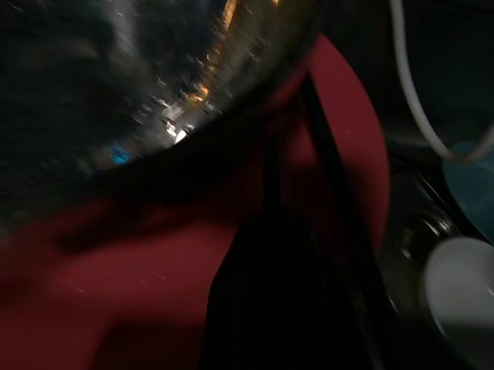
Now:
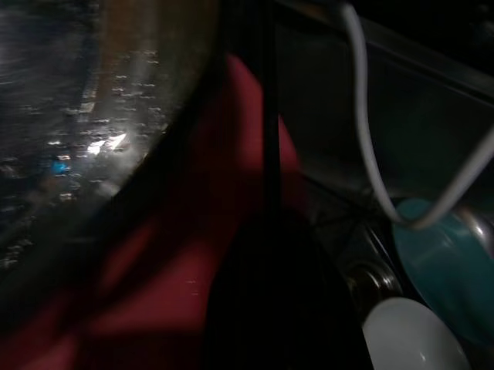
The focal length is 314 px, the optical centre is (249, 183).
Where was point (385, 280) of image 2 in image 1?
[443, 226]
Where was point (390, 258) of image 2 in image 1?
[445, 203]
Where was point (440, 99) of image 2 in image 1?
[482, 34]
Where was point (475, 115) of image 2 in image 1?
out of view
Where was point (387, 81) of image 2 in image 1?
[426, 25]
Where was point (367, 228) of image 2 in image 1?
[418, 177]
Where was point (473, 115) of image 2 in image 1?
out of view
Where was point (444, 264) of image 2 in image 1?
out of view
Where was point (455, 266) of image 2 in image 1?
out of view
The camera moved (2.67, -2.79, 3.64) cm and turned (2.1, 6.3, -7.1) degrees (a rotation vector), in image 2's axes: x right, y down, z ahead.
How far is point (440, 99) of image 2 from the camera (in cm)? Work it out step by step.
In image 1: (482, 34)
Lens distortion: small
Without the rotation = (482, 34) rotated by (-2.1, -6.3, 7.1) degrees = (444, 83)
Parallax in y = 83 - 99 = -16 px
Pixels from centre = 83 - 183 = -100 px
Depth = (focal length * move down - pixels from centre * move ahead) / parallax = (314 * (-2.79) - (-100) * 3.64) / (-16) = (-876.06 - (-364)) / (-16) = -512.06 / (-16) = 32.0 cm
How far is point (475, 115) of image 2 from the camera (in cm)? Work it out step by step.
In image 1: out of view, so can't triangulate
Estimated depth: about 33.5 cm
